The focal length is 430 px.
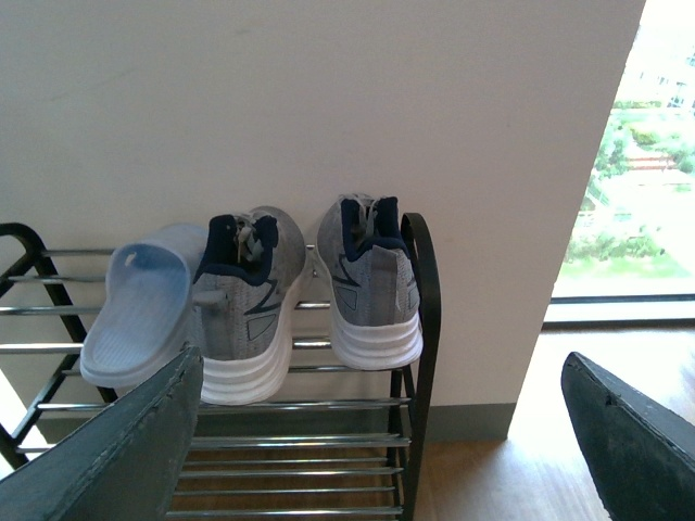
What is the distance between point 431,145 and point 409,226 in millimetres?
150

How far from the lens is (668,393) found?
105.2 cm

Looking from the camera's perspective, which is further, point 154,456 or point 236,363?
point 236,363

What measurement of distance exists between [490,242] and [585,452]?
1.692 feet

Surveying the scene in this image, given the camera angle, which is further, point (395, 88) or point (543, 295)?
point (543, 295)

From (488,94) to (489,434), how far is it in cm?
66.2

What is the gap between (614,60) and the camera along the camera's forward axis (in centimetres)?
47.0

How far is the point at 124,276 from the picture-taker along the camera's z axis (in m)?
0.443

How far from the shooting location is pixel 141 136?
49.2 centimetres

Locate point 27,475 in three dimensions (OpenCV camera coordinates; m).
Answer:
(-0.046, 0.030, 0.062)

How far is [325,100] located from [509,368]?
510mm

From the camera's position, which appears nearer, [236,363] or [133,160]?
[236,363]

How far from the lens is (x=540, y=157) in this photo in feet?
1.722

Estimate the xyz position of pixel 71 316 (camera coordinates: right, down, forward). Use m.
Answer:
(-0.362, 0.066, 0.561)

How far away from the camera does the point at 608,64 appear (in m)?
0.472

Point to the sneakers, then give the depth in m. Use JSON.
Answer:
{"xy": [251, 294], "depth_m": 0.334}

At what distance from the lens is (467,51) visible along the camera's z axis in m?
0.457

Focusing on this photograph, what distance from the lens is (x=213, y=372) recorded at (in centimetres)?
34.9
